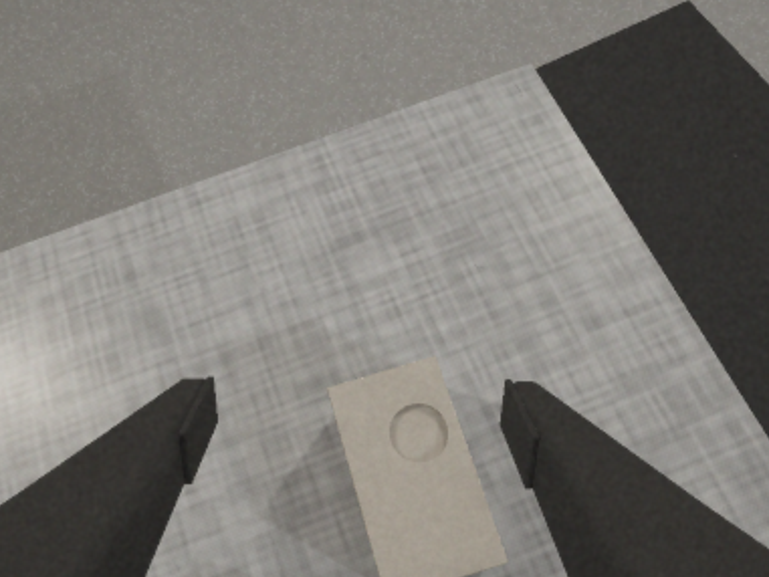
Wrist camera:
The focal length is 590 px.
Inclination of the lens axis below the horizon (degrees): 66°
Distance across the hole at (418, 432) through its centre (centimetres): 2.6 centimeters
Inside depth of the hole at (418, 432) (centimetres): 0.3 centimeters
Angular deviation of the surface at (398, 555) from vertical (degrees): 90°
